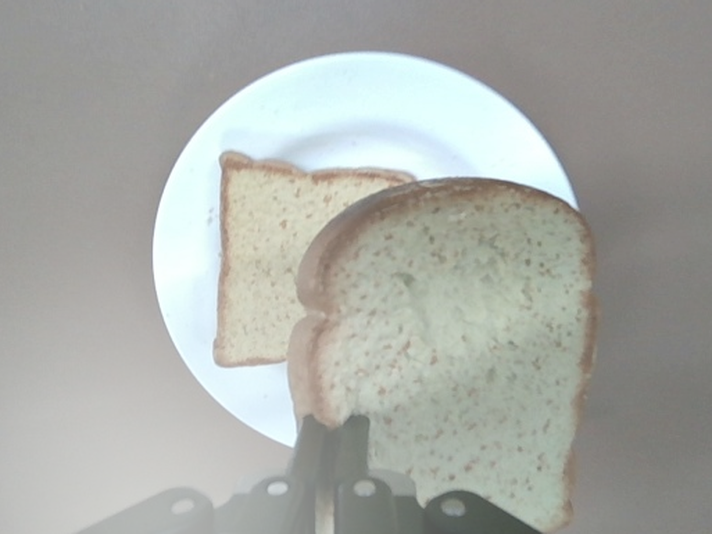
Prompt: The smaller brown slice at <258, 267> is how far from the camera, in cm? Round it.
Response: Looks like 28 centimetres.

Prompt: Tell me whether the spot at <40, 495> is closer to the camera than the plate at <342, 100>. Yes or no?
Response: No

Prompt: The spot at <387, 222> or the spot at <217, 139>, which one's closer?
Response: Closer: the spot at <387, 222>

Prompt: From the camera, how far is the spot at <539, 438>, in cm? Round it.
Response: It's about 18 centimetres away.

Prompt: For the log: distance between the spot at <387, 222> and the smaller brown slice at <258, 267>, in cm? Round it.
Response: ~15 centimetres

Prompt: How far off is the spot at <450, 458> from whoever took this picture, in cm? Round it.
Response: Around 16 centimetres.

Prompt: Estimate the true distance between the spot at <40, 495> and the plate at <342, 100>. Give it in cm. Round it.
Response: 34 centimetres

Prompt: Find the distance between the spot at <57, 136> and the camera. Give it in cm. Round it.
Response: 30 centimetres.

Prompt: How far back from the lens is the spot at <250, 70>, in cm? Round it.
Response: Looks like 29 centimetres.

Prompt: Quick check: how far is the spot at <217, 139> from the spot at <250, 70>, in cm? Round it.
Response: It's about 5 centimetres.

